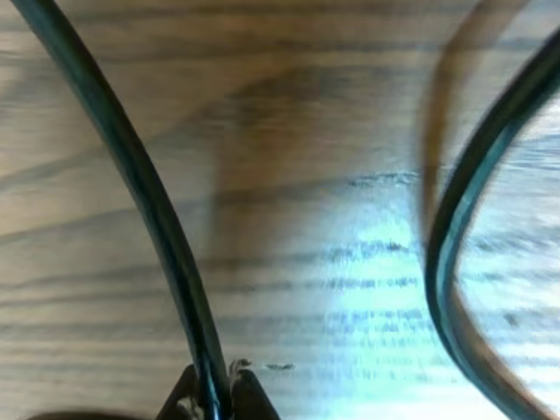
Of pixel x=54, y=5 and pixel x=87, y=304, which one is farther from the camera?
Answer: Pixel x=87, y=304
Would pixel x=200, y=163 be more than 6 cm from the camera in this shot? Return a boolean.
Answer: True
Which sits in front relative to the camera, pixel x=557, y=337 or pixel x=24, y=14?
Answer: Pixel x=24, y=14
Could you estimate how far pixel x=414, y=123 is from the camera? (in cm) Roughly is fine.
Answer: Roughly 8 cm
